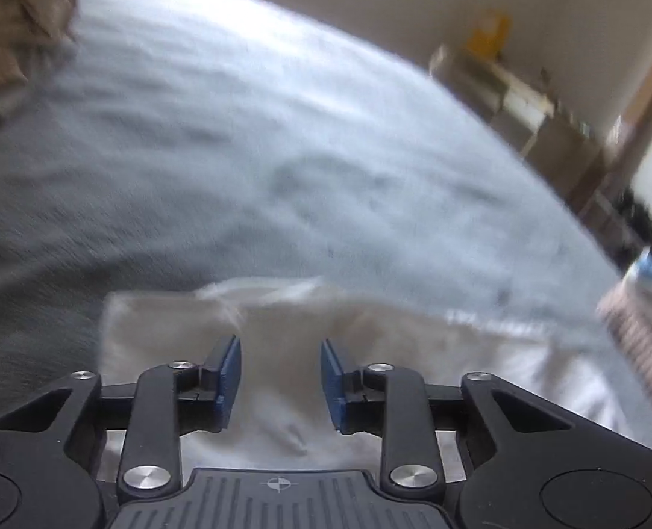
What's the distance to point (625,384) from the camera position?
a. 88.6 centimeters b. 364.6 centimeters c. 179.8 centimeters d. 43.7 centimeters
Answer: d
Give me the direct distance from point (625,384) to point (599,28).
a. 332.9 centimeters b. 221.8 centimeters
Answer: b
If I'm looking through this camera, how far away is point (160,270)?
a. 53.0 centimeters b. 25.9 centimeters
Answer: b
What is the direct line distance between point (160,270) and point (413,352)?
a. 16.4 centimeters b. 7.8 centimeters c. 11.3 centimeters d. 23.7 centimeters
Answer: a
Less than 17 centimeters from the camera: is that where point (95,83) is?
a. No b. Yes
Answer: a
Estimate the camera's range to point (356,177).
a. 222.5 centimeters b. 23.5 centimeters c. 105.1 centimeters d. 49.7 centimeters
Answer: d
Compared with point (457,224), is point (413,352) closer to the camera?
a. Yes b. No
Answer: a
depth from camera for point (599,28)
a. 554.9 centimeters b. 317.5 centimeters c. 181.6 centimeters
Answer: c
